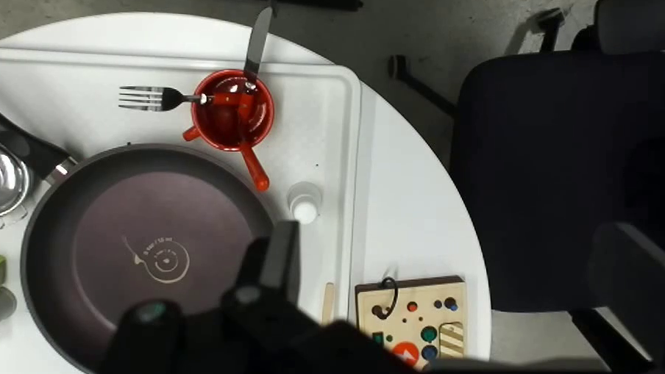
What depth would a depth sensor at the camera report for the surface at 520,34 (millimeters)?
1461 mm
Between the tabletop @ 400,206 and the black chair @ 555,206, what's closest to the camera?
the tabletop
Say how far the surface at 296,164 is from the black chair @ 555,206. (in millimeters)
548 mm
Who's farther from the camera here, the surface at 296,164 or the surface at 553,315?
the surface at 553,315
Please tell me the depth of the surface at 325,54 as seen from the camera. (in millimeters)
1429 mm
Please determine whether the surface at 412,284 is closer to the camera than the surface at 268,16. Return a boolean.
false
